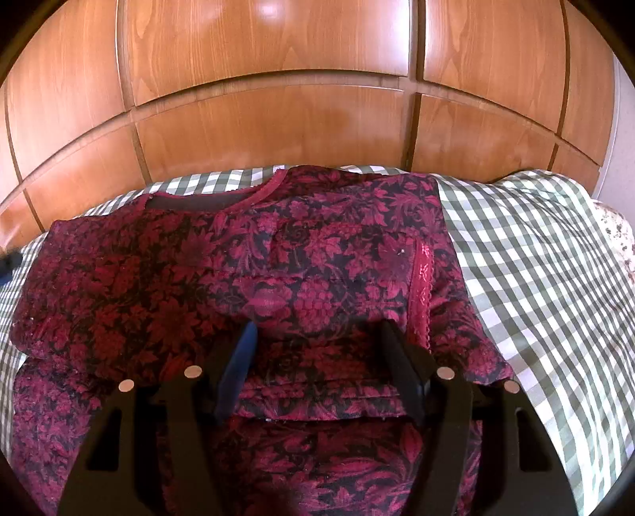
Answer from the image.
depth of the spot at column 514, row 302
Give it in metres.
0.156m
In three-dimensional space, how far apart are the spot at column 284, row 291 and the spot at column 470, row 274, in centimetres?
15.7cm
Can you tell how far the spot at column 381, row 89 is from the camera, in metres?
0.255m
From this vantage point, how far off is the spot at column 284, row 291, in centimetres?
12.4cm
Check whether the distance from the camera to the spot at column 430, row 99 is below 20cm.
No
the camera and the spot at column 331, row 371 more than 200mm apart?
No
